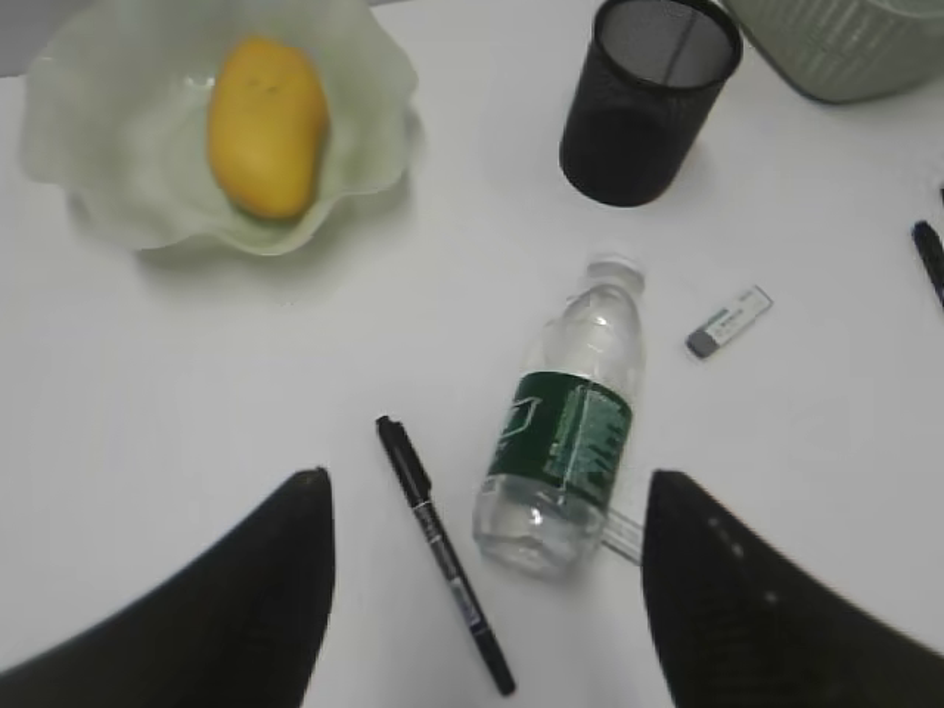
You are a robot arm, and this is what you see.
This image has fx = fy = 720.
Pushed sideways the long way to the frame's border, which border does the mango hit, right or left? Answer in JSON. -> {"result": "right"}
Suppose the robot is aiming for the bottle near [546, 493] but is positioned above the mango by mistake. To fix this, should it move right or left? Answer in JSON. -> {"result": "right"}
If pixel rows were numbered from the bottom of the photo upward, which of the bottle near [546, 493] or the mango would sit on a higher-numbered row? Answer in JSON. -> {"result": "the mango"}
